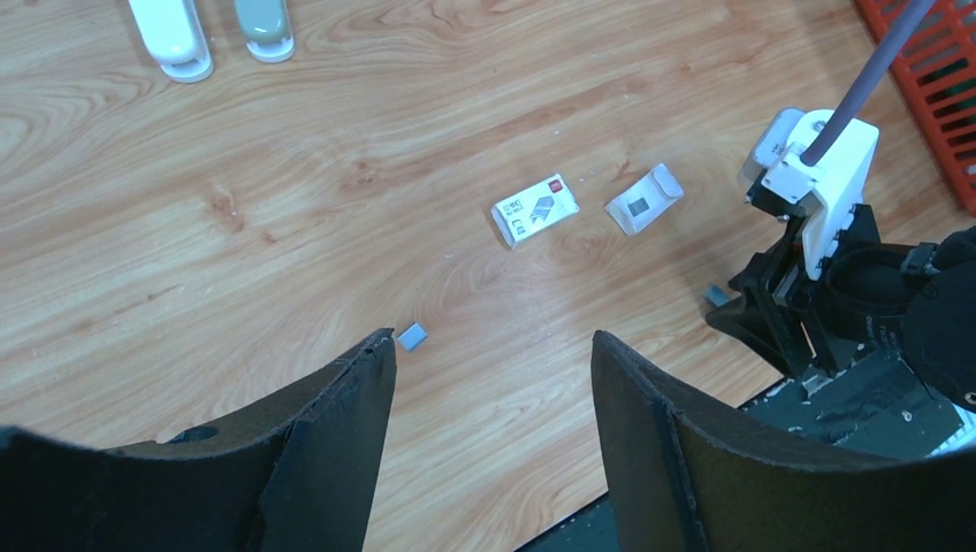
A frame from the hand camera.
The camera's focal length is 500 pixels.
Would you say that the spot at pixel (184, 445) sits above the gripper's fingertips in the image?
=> no
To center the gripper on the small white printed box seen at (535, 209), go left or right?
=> right
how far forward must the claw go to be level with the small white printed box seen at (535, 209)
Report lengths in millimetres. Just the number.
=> 175
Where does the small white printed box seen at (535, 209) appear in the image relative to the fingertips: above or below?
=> above
